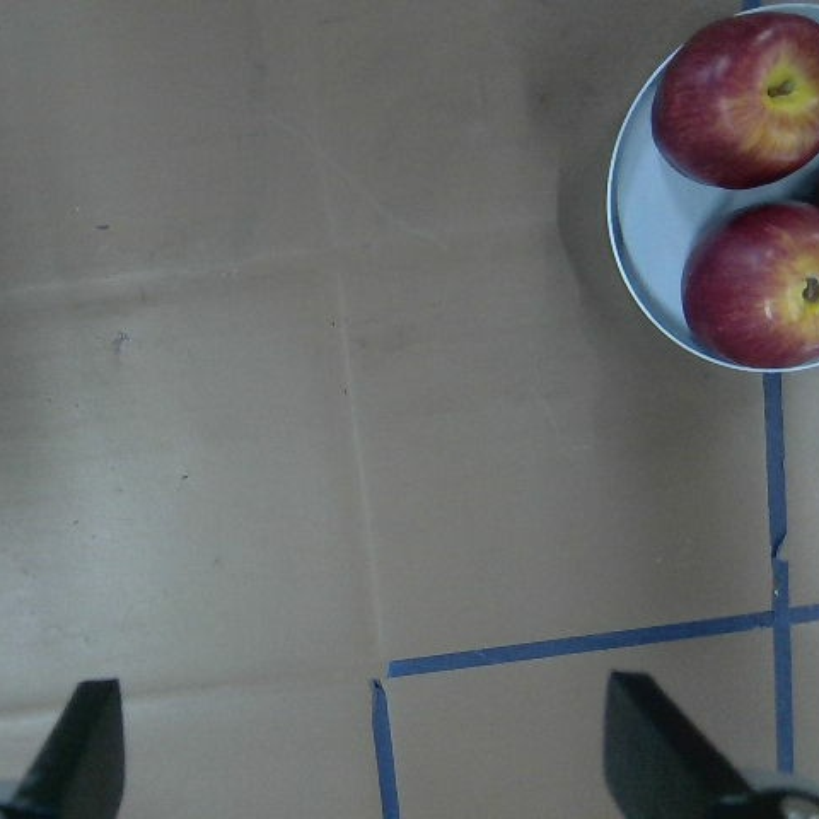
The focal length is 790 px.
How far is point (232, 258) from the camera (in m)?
0.42
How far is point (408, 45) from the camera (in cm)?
40.9
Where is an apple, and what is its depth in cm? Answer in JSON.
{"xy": [765, 272], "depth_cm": 36.2}
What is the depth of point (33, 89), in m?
0.41
